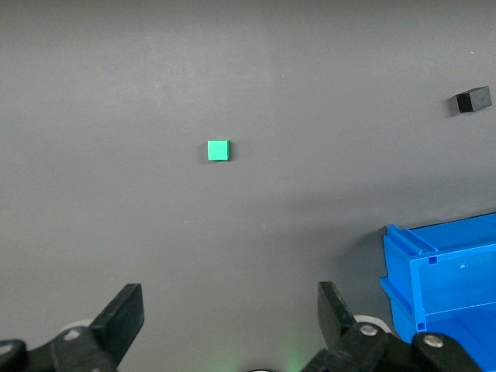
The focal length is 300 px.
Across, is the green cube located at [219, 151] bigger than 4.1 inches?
No.
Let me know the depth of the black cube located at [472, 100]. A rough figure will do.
21 inches.
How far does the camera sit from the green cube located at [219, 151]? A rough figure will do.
22 inches.
